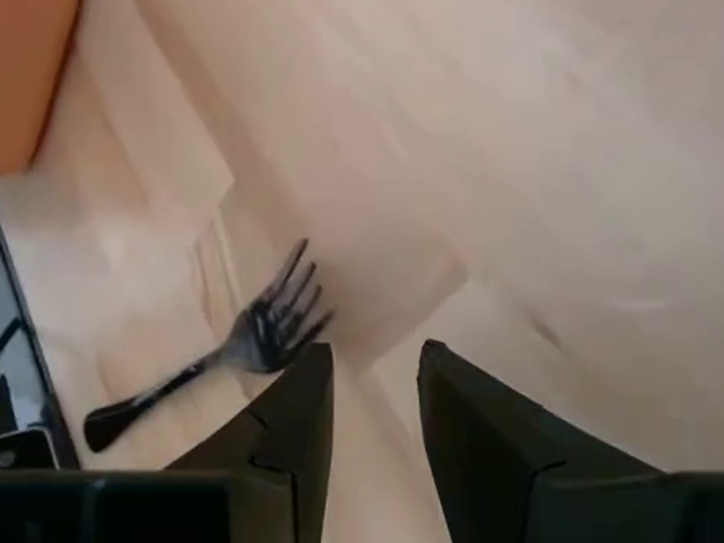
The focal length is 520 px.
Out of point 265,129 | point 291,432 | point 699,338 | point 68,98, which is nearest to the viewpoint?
point 291,432

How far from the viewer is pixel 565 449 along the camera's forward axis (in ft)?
0.21

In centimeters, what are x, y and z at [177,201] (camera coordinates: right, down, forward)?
(-7.2, -2.7, 20.0)

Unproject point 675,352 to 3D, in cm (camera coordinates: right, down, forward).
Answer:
(5.8, 1.5, 9.9)

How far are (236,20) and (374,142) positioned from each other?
0.08 meters

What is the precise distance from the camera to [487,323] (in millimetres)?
122

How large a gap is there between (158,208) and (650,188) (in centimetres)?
17.6

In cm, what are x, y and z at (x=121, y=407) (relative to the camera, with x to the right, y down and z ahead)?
(-11.1, 6.3, 23.3)

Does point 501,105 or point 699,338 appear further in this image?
point 501,105

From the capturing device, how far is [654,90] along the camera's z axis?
9.9 centimetres

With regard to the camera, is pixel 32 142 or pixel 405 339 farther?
pixel 32 142

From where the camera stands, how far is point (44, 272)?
289 millimetres

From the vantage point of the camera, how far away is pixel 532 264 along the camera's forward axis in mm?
115

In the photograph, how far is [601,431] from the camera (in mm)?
108

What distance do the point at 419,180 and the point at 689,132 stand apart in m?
0.06

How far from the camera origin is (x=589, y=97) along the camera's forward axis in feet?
0.35

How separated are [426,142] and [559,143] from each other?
0.03 metres

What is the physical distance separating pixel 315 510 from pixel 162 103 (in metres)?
0.18

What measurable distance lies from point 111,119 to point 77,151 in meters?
0.04

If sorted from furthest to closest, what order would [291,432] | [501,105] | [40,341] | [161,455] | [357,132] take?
[40,341], [161,455], [357,132], [501,105], [291,432]

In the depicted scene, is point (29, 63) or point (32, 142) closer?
point (29, 63)

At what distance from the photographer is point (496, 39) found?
11.7 cm

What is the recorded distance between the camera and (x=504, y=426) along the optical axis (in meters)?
0.07
